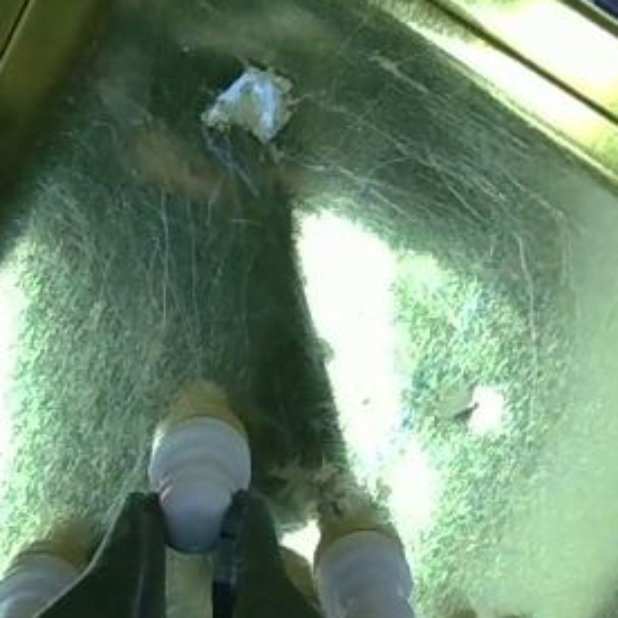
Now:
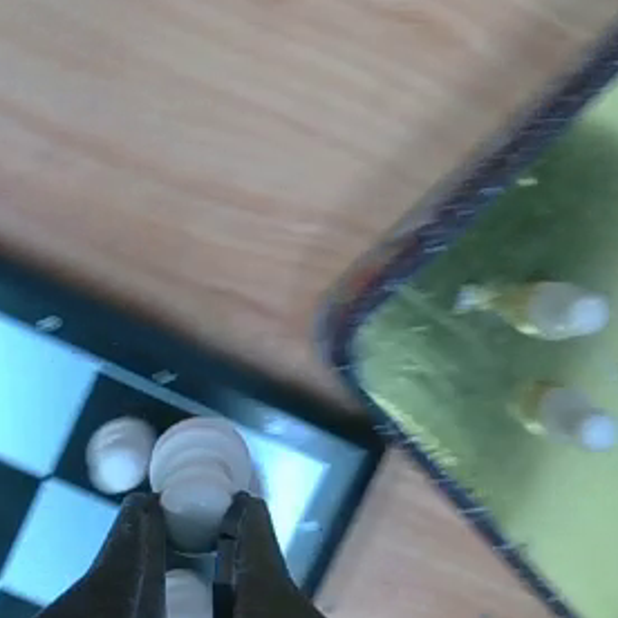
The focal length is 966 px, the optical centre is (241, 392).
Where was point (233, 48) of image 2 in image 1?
out of view
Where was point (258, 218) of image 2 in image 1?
out of view
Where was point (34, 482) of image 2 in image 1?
out of view
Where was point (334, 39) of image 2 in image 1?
out of view
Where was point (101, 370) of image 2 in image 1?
out of view
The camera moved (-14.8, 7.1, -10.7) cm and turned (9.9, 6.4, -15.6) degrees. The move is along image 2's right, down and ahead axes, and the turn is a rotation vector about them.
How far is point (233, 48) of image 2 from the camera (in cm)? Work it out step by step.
In image 1: out of view, so can't triangulate
Estimated depth ≈ 25.0 cm
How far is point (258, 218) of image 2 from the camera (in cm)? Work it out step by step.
In image 1: out of view, so can't triangulate
Estimated depth ≈ 25.7 cm
